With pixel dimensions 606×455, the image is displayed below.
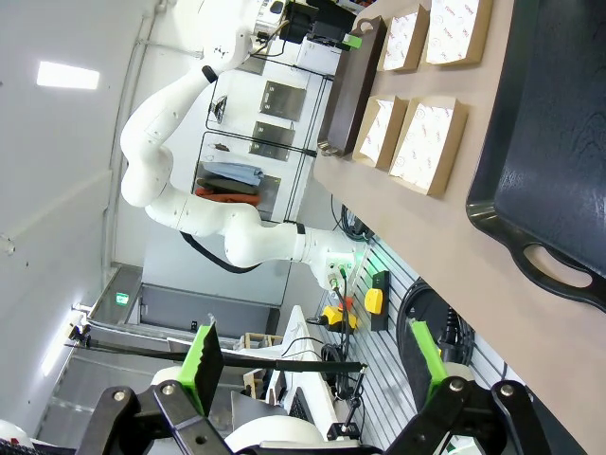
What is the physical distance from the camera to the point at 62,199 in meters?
2.595

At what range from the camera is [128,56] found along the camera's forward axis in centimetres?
319.6

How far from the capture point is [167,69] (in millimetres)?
3669

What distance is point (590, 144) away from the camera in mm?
230

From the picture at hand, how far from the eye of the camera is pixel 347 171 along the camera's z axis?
824mm

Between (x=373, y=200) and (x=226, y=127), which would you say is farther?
(x=226, y=127)

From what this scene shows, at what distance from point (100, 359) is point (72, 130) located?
2197mm

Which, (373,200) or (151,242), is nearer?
(373,200)

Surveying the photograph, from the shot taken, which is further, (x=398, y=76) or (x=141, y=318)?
(x=141, y=318)

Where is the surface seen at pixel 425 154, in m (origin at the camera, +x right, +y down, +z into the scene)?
(0.176, -0.120, 0.483)

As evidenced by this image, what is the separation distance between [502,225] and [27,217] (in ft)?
9.647

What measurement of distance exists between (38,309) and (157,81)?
2.961 metres

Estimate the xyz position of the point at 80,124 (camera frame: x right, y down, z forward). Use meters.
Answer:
(-2.144, -1.048, 2.641)

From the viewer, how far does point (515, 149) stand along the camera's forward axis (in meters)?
0.326

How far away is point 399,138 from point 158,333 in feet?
14.271

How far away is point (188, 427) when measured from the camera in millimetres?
73

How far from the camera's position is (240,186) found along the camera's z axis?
14.240 ft

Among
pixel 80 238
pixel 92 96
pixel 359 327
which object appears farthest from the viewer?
pixel 80 238

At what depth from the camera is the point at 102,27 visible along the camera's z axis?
236.2 centimetres

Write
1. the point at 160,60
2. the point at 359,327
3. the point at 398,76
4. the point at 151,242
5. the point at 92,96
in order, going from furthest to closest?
the point at 151,242
the point at 160,60
the point at 92,96
the point at 359,327
the point at 398,76

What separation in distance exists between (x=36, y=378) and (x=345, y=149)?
325.9 cm

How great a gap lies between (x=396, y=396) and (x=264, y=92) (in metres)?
3.997

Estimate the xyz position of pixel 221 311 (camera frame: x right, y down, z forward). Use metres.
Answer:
(-1.212, 1.061, 4.635)
